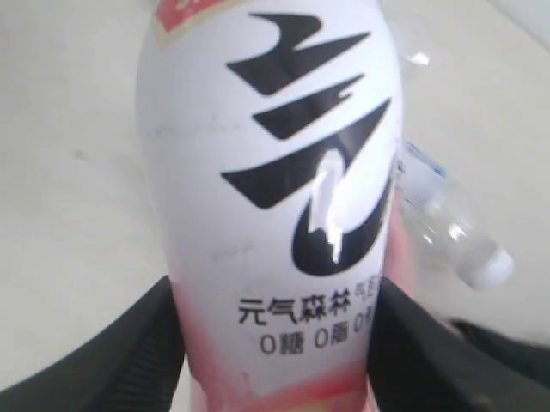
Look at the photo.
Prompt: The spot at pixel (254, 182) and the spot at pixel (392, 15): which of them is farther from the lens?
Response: Comparing how far the spot at pixel (254, 182) and the spot at pixel (392, 15) are from the camera, the farther is the spot at pixel (392, 15).

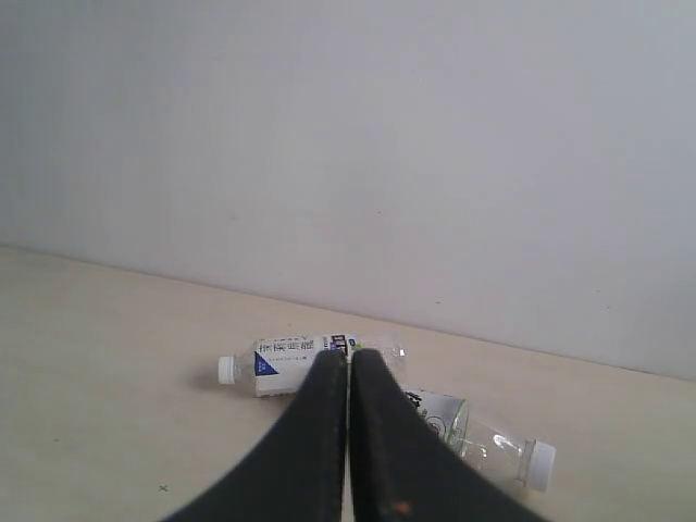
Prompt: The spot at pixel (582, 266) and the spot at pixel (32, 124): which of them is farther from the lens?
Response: Comparing how far the spot at pixel (582, 266) and the spot at pixel (32, 124) are from the camera, the farther is the spot at pixel (32, 124).

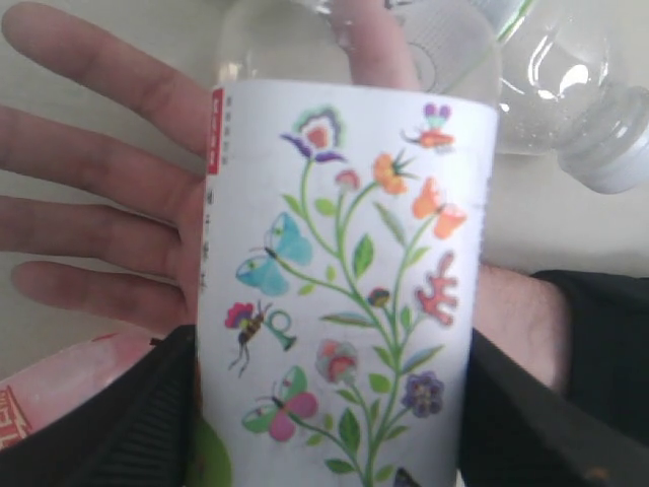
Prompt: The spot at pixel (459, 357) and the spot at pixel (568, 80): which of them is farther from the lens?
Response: Comparing how far the spot at pixel (459, 357) and the spot at pixel (568, 80) are from the camera, the farther is the spot at pixel (568, 80).

